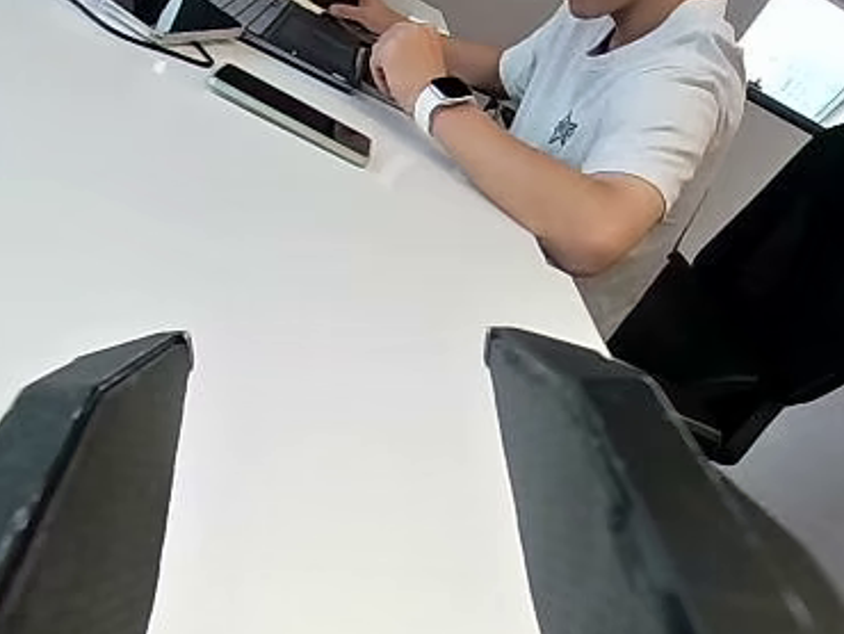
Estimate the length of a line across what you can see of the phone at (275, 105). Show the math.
Real size ≈ 14.4 cm
Endpoints: (215, 75), (368, 152)
Size in pixels = √((368 - 215)² + (152 - 75)²) = 171 px
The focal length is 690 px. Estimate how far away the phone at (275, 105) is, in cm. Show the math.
Distance from the camera = focal length · real size / size in pixels = 690 · 14.4 / 171 = 58.1 cm
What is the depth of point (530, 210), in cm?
67.1
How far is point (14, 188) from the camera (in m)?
0.342
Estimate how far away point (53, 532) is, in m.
0.060
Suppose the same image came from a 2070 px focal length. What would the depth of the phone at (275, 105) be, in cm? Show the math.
Distance from the camera = focal length · real size / size in pixels = 2070 · 14.4 / 171 = 174.3 cm
